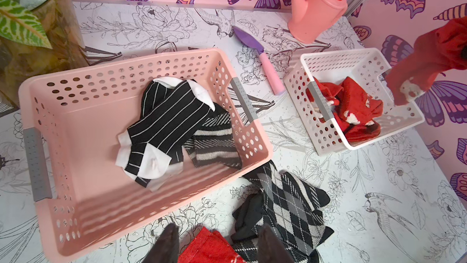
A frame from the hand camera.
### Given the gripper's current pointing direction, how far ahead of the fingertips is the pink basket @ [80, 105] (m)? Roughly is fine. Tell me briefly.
That'd be 0.24 m.

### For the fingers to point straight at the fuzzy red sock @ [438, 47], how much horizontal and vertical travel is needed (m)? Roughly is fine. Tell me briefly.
Go 0.33 m right and 0.05 m up.

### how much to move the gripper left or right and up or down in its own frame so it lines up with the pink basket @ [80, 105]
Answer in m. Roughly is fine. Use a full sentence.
It's 0.23 m left and 0.04 m down in the gripper's frame.

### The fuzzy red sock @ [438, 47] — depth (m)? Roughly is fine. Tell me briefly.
Maybe 0.30 m.

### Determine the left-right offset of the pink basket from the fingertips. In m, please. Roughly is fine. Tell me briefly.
About 0.23 m left, I think.

